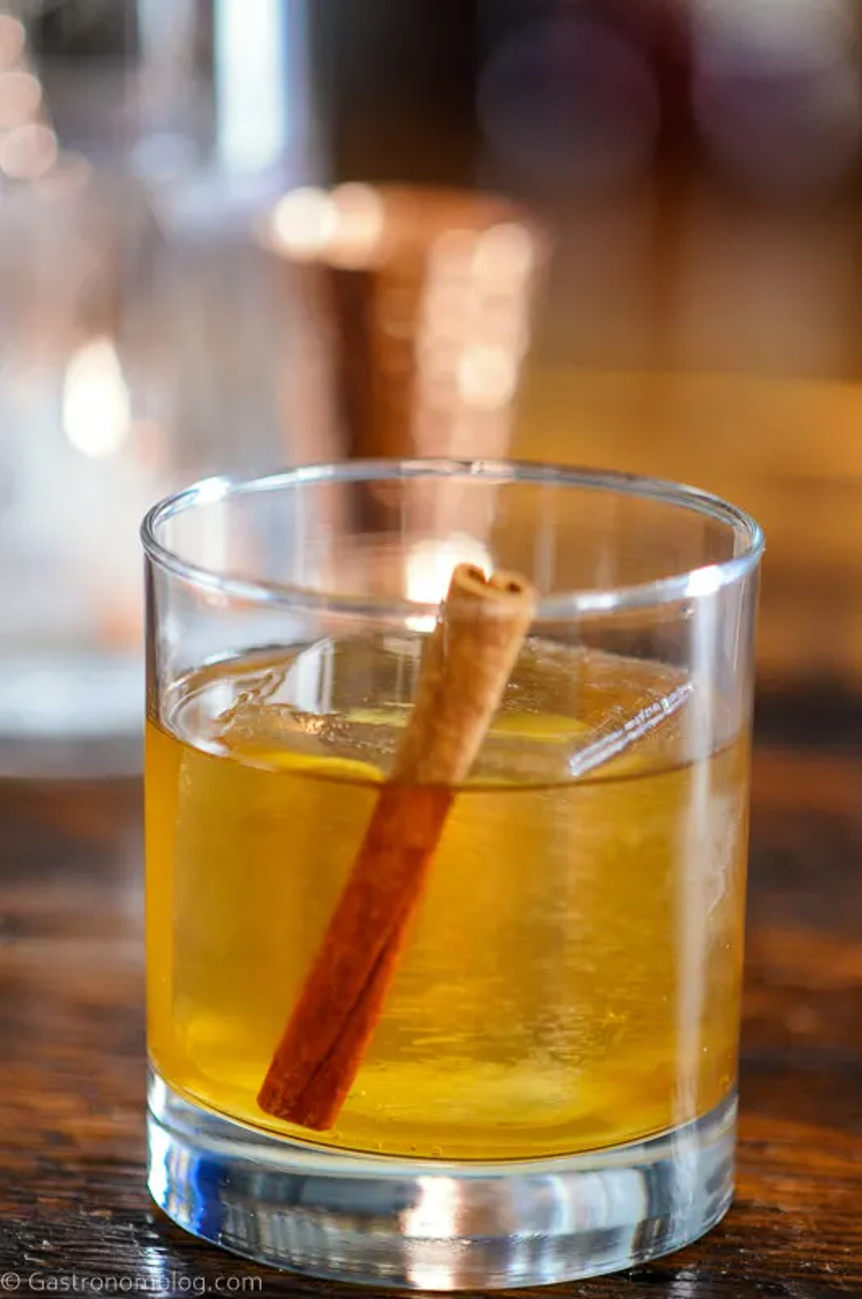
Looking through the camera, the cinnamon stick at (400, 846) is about 37.9 cm away.
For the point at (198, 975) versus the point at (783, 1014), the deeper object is the point at (783, 1014).
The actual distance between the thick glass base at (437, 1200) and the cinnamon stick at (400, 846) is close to 4.7 cm.
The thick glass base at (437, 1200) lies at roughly 38.5 cm from the camera.
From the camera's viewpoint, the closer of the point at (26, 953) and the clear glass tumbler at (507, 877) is the clear glass tumbler at (507, 877).
